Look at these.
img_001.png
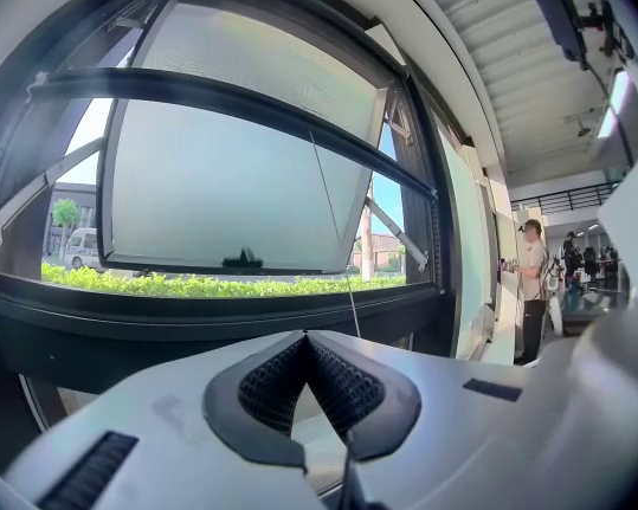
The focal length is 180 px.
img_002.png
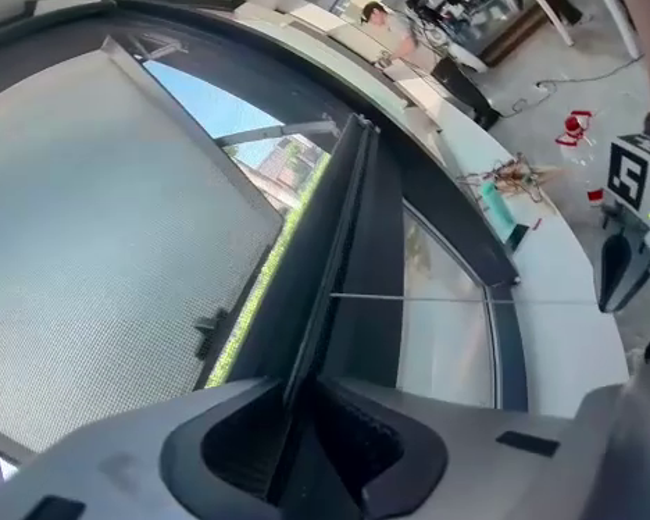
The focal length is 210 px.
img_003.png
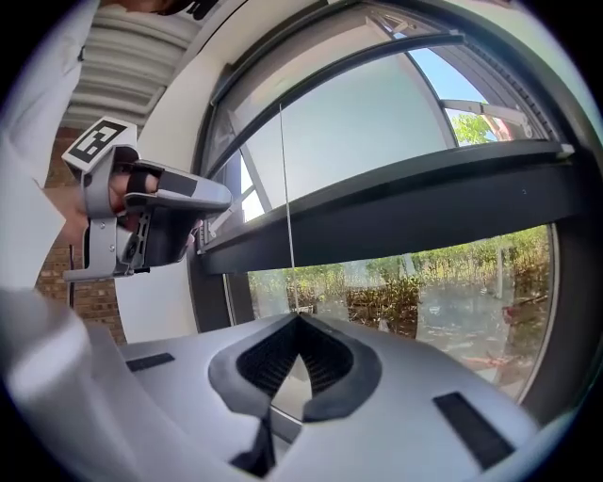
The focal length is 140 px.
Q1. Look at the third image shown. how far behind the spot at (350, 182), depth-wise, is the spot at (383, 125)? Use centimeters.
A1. 20.5

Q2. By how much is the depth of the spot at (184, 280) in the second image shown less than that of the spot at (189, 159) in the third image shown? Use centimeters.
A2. 7.5

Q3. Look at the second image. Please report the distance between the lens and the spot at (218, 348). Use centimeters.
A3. 39.4

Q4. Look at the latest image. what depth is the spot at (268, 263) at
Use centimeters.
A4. 24.2

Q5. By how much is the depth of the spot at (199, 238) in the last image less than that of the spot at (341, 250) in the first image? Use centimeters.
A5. 29.1

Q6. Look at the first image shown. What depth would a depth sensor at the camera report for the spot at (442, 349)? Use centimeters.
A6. 43.0

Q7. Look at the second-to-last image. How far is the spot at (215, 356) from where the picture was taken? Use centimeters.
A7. 38.3

